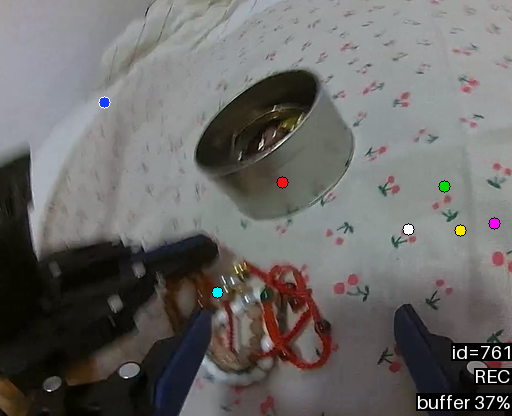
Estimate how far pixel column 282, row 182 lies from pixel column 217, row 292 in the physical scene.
8.6 centimeters
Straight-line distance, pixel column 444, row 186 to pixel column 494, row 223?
3.2 centimeters
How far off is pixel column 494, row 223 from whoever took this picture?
9.5 centimeters
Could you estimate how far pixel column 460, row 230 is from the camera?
10.6 centimeters
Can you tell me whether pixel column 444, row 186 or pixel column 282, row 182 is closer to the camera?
pixel column 444, row 186
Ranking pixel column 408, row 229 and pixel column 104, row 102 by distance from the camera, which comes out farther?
pixel column 104, row 102
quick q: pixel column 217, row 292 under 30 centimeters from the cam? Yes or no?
yes
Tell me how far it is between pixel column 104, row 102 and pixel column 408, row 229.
60.5 centimeters
